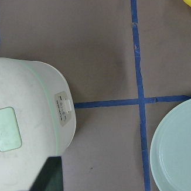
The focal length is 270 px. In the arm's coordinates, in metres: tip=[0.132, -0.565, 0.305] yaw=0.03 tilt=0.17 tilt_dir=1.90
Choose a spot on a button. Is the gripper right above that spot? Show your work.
Button: pixel (5, 129)
Spot straight below the gripper: (140, 107)
Offset right in the image ≈ -0.143 m
Offset up in the image ≈ -0.001 m
Image right, in the arm's axes = (cos(yaw), sin(yaw)) = (cos(0.03), sin(0.03)) = (1.000, 0.030)
Image up, in the arm's axes = (-sin(yaw), cos(yaw)) = (-0.030, 1.000)
Move = offset right × image right + offset up × image up = -0.143 × (1.000, 0.030) + (-0.001) × (-0.030, 1.000) = (-0.143, -0.005) m
Goal = tip + move = (0.132, -0.565) + (-0.143, -0.005) = (-0.011, -0.570) m
Distance to move = √((-0.143)² + (-0.005)²) = 0.143 m
Lined up (within 0.02 m)? 0.143 ≥ 0.02, so no
